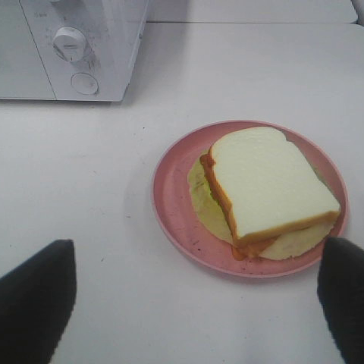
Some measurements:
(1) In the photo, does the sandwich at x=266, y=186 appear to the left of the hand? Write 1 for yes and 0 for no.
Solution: 0
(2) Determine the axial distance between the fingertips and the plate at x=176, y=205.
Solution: Approximately 28.1 centimeters
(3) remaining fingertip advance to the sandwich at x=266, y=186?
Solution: Approximately 24.8 centimeters
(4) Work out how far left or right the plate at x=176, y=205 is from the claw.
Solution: 1.8 centimeters to the left
